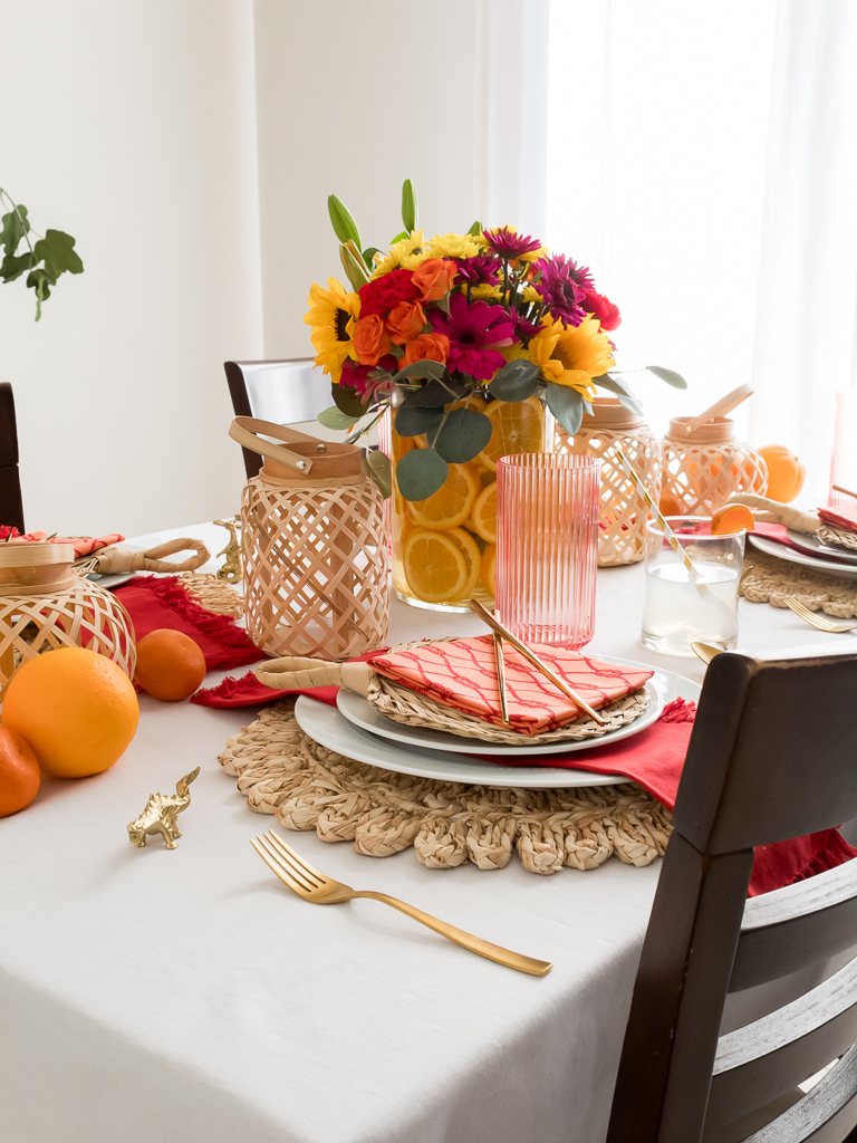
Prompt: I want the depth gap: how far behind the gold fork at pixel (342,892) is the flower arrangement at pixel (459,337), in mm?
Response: 407

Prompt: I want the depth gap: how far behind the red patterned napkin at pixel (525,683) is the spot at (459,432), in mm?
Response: 213

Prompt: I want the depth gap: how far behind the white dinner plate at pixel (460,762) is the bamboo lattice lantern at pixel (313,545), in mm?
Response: 218

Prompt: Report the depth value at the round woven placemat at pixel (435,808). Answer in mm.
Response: 1018

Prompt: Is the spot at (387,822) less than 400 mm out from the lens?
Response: No

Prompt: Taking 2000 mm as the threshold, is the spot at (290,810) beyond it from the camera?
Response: No

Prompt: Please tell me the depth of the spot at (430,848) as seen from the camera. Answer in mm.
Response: 970

